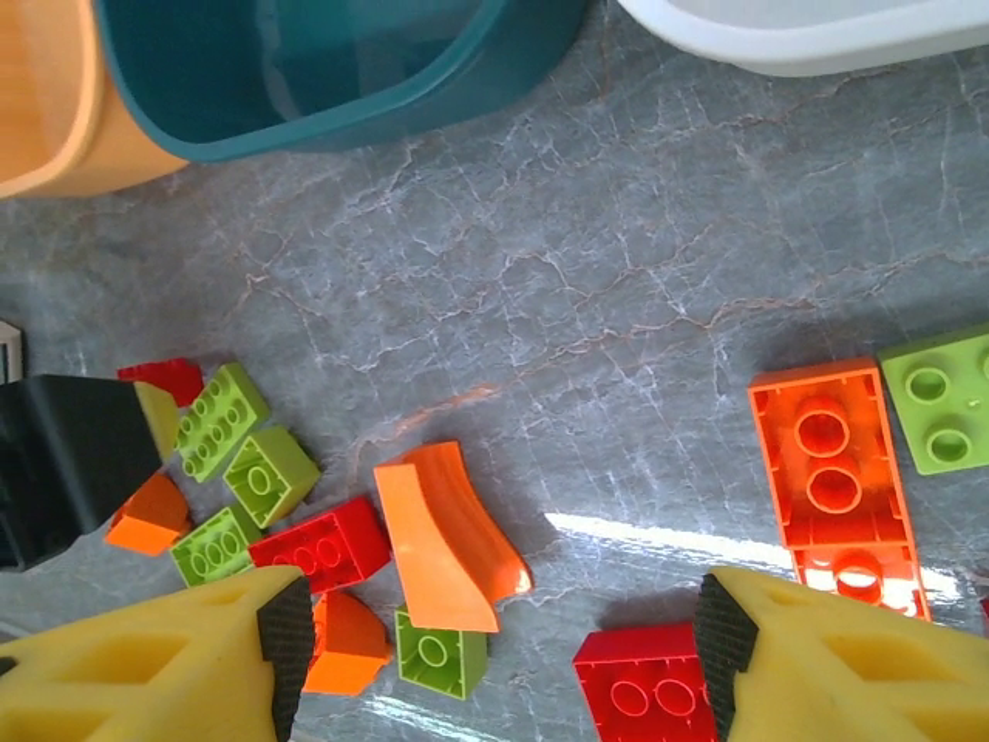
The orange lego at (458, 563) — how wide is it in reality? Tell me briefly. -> The real width of the orange lego at (458, 563) is roughly 4.0 cm.
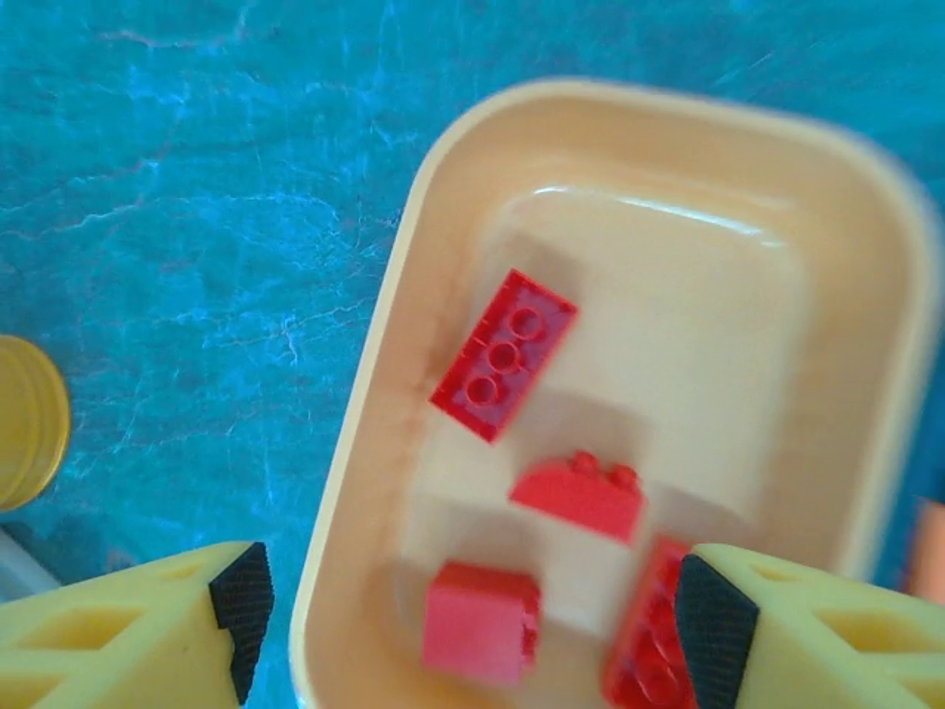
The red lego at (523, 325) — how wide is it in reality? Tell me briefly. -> The real width of the red lego at (523, 325) is roughly 3.1 cm.
